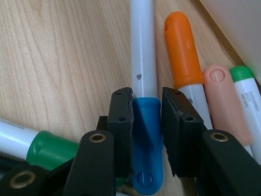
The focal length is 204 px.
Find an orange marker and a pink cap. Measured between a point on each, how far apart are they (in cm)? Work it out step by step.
Orange marker: pixel (183, 57), depth: about 11.4 cm
Pink cap: pixel (225, 101), depth: about 11.1 cm
Gap across the image: about 3.3 cm
Depth gap = 11.4 - 11.1 = 0.3 cm
Straight-line distance = sqrt(gap across the image^2 + depth gap^2) = sqrt(3.3^2 + 0.3^2) = 3.3 cm
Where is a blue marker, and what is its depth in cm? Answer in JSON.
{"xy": [143, 71], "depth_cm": 9.6}
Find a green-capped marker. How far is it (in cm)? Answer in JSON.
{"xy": [249, 104], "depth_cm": 11.3}
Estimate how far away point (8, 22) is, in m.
0.123
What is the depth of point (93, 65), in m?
0.123
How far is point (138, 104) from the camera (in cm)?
9.3
